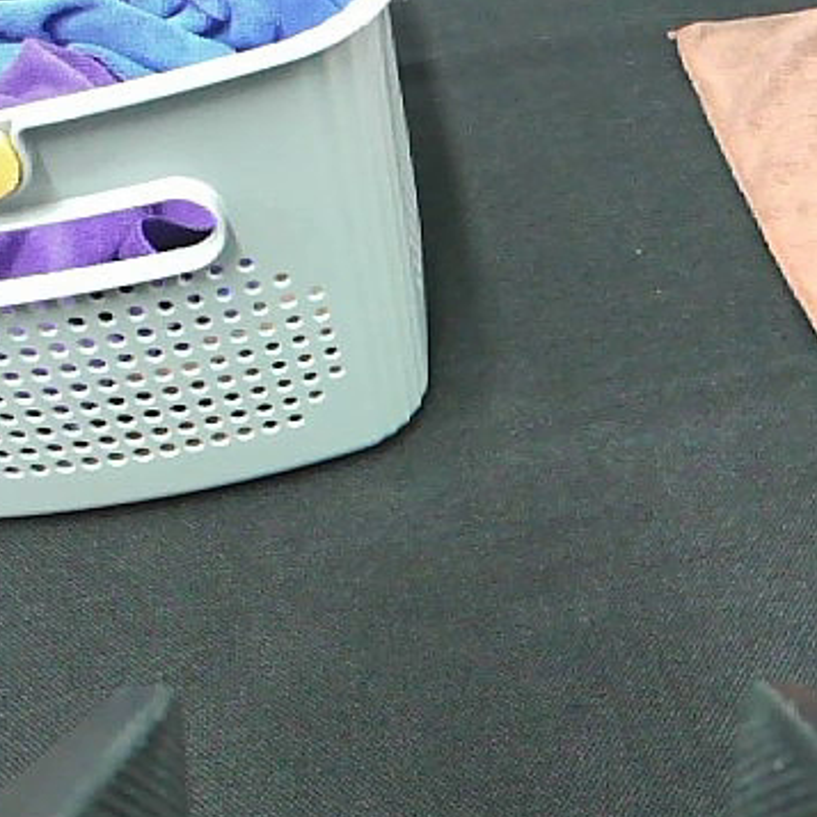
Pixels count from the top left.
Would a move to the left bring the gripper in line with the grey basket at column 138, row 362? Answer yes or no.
Yes
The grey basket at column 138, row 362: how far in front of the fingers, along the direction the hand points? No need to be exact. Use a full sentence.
In the pointing direction, the distance still to close between the jaws and the grey basket at column 138, row 362 is 29 cm.
